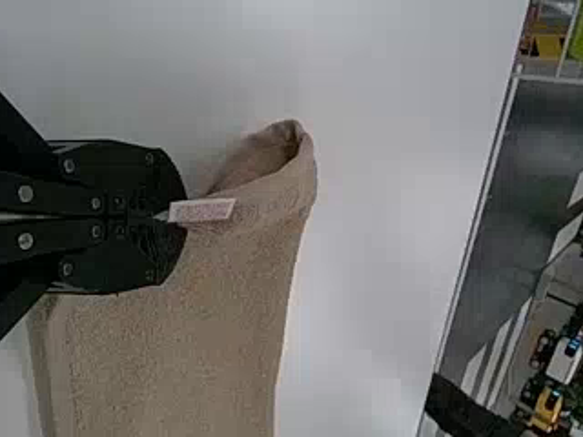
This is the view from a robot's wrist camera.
Q: Between the spot at [465, 95] and the spot at [403, 40], how far is it, in centimetres? Answer in JSON.
A: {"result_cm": 14.9}
Q: As seen in the photo, which lies farther from the camera: the spot at [288, 266] or the spot at [578, 239]? Answer in JSON.
A: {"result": "spot at [578, 239]"}
Q: the depth at the spot at [465, 95], in centimetres? Answer in JSON.
A: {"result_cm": 43.8}
Q: Camera distance of the spot at [146, 44], in centimetres? Answer in JSON.
A: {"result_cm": 20.1}
Q: For this image, determine the depth of the spot at [374, 59]. Give it in centimetres. Answer in JSON.
A: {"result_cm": 31.6}
Q: Measure how far the spot at [374, 59] and the spot at [554, 237] are from each other. Give it in centimetres. Answer in JSON.
A: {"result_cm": 606.2}
